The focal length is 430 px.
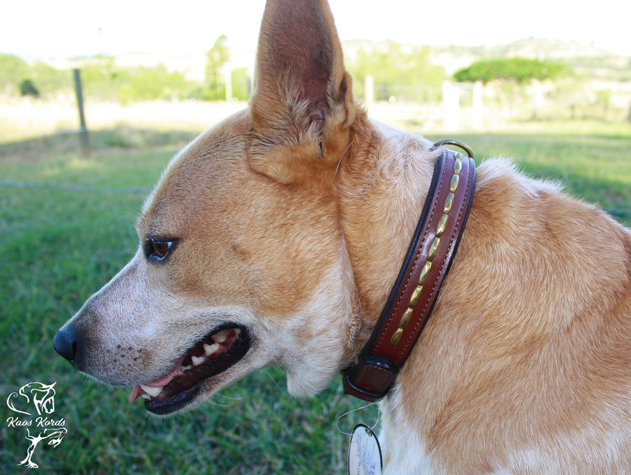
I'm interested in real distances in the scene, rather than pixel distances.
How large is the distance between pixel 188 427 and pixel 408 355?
5.64 ft

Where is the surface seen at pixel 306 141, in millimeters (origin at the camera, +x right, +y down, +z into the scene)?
(-35, -374, 1671)

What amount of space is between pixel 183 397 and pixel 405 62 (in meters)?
37.5

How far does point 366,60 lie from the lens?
34594 millimetres

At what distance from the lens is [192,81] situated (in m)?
28.0

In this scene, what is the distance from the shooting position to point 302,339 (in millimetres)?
1763

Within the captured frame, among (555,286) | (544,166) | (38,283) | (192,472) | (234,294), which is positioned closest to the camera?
(555,286)

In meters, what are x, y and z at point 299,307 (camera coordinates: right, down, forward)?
(-0.06, 0.28, 1.71)

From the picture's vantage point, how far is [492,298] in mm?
1491

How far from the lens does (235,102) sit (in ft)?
67.6

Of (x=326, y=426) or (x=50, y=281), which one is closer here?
(x=326, y=426)

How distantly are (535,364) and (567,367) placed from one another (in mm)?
94

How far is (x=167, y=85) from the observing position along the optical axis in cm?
3056

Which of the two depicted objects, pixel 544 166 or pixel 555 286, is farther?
pixel 544 166

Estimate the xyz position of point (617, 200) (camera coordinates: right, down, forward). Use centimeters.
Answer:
(360, -44, 513)

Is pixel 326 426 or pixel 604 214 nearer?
pixel 604 214

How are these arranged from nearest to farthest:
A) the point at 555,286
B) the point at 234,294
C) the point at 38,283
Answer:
the point at 555,286
the point at 234,294
the point at 38,283

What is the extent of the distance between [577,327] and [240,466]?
192cm

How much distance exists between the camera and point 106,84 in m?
24.1

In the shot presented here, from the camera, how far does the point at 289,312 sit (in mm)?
1723

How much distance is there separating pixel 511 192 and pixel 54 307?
12.2ft

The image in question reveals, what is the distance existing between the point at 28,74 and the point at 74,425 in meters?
26.5

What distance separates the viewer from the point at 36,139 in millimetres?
13867
